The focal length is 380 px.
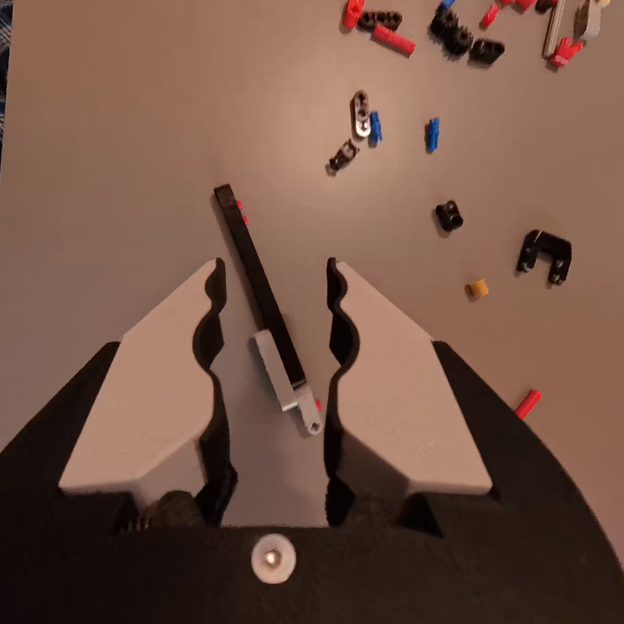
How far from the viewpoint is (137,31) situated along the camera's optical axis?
0.561 ft

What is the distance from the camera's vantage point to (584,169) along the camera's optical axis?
22.9cm

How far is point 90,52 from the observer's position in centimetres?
16.6

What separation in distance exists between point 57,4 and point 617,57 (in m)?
0.307

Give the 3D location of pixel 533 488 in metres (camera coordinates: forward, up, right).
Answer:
(0.067, -0.029, 0.036)

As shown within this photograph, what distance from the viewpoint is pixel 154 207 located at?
17.4cm

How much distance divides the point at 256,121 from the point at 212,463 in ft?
0.556

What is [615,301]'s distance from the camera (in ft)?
0.767

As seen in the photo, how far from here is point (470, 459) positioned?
0.070 meters

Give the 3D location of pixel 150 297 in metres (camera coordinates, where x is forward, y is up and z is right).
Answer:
(0.174, 0.007, -0.079)

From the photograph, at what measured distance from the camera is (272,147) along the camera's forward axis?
7.37 inches

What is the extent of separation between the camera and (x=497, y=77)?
216 millimetres

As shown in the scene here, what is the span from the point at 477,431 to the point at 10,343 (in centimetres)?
18.9

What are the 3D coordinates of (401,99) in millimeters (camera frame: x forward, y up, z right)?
(203, 115, 46)

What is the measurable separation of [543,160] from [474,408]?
0.662 feet

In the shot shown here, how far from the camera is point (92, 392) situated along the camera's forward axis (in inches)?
2.93

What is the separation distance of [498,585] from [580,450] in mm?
220
